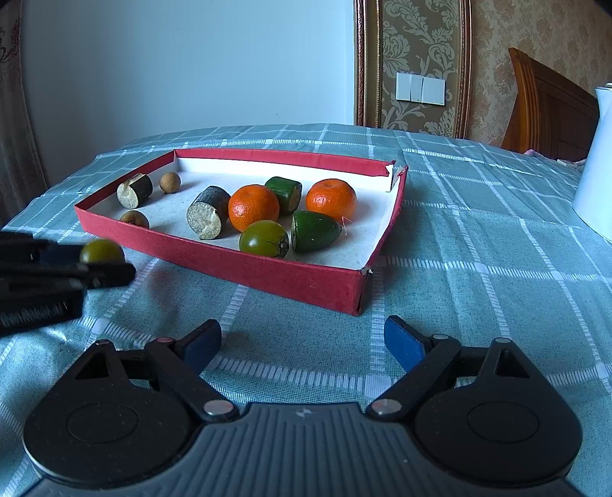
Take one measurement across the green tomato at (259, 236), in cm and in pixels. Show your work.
Actual span: about 3.4 cm
Edge pixels: (241, 234), (288, 241)
Span in pixels = sqrt((288 - 241)^2 + (241 - 234)^2) = 48 px
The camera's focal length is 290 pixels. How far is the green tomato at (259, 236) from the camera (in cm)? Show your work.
Distance from the camera = focal length * actual span / span in pixels = 290 * 3.4 / 48 = 20.5 cm
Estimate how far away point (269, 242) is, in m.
0.191
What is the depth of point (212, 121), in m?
0.826
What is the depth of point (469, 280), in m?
0.192
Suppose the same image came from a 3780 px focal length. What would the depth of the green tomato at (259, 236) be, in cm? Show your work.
Distance from the camera = focal length * actual span / span in pixels = 3780 * 3.4 / 48 = 267.8 cm
